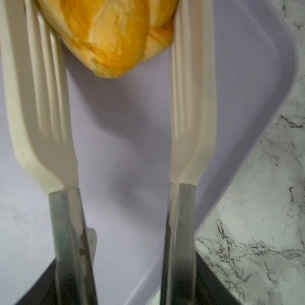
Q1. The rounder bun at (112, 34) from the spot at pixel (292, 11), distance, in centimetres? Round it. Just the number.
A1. 17

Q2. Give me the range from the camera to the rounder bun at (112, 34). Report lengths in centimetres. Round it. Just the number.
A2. 7

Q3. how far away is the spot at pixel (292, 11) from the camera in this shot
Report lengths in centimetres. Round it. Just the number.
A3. 16

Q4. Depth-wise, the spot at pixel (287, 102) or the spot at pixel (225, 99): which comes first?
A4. spot at pixel (225, 99)

